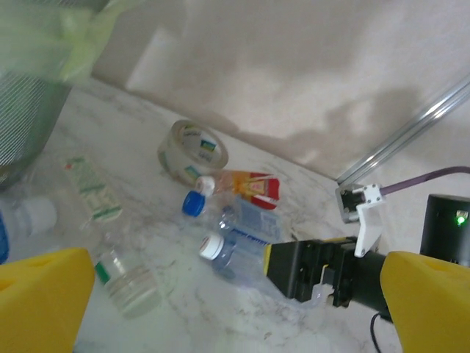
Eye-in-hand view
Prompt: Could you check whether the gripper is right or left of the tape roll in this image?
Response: Right

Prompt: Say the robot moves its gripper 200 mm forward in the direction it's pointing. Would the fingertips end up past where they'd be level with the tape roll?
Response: No

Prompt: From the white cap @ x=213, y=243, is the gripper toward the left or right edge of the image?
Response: Right

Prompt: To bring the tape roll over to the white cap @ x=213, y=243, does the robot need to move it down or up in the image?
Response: Down

